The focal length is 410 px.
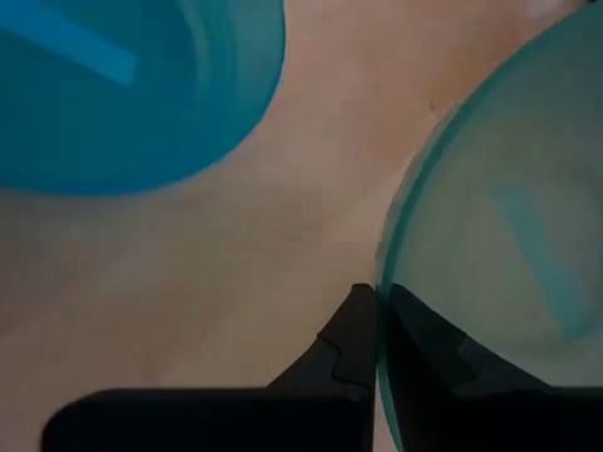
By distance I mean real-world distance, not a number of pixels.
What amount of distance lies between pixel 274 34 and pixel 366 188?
0.290ft

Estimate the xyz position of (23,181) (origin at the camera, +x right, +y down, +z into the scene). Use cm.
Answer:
(-8.5, -1.4, 13.4)

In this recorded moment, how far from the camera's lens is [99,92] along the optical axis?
149 mm

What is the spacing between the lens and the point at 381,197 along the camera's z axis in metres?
0.224

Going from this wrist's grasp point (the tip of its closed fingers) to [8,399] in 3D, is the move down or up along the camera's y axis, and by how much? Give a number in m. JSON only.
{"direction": "down", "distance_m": 0.032}

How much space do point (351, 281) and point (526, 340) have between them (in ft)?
0.306

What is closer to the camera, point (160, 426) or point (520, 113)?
point (160, 426)

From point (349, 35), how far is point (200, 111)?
4.08 inches

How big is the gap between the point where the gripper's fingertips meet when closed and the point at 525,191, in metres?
0.059

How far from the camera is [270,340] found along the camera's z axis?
0.180 m

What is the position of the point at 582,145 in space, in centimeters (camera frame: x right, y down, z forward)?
(8.6, -2.5, 11.6)

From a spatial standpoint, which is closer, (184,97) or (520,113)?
(520,113)

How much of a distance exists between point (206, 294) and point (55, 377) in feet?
0.178

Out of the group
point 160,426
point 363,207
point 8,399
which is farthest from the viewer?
point 363,207

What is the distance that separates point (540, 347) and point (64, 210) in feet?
0.549

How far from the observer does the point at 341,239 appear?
20.6 cm

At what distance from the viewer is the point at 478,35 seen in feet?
0.971

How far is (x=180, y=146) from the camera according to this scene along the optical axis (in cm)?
16.2

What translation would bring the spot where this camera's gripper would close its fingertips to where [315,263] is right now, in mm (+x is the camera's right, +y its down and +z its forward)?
(-14, -2, 89)

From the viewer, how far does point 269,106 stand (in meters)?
0.190

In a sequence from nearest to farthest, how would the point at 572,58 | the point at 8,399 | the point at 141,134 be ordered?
the point at 572,58, the point at 8,399, the point at 141,134

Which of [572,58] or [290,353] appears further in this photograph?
[290,353]

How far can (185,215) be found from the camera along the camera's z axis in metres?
0.165

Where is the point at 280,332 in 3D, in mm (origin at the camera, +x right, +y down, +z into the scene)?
(-9, 47, 183)

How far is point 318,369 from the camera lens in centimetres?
6.1

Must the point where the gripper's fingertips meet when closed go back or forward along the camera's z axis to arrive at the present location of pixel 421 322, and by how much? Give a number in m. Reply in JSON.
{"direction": "back", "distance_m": 0.030}

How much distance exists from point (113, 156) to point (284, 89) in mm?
84
